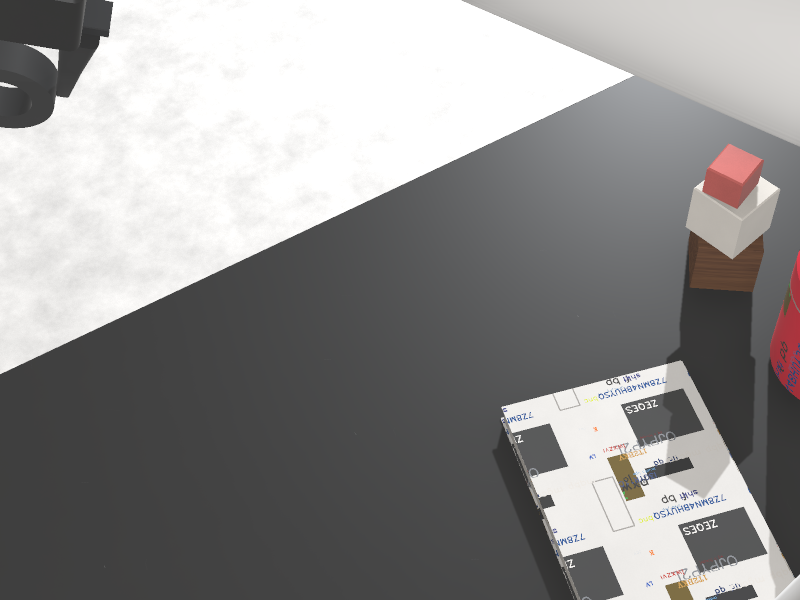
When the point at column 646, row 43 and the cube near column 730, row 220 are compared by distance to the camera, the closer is the point at column 646, row 43.
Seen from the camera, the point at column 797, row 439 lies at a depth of 92.1 cm.
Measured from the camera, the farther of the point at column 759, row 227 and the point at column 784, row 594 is the point at column 759, row 227.
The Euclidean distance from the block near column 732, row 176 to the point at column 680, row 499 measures 21.0 cm.
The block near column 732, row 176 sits 91.8 cm from the camera.
